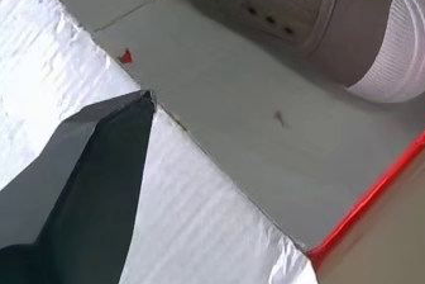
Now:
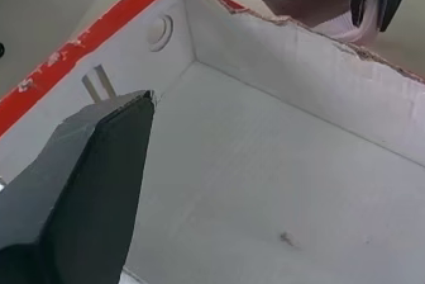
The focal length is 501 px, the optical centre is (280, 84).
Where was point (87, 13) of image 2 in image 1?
out of view
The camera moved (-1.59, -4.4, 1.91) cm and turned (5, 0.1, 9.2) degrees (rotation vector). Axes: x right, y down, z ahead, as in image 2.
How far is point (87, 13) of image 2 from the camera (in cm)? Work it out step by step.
Match in image 1: out of view, so can't triangulate
Estimated depth ≈ 37.6 cm
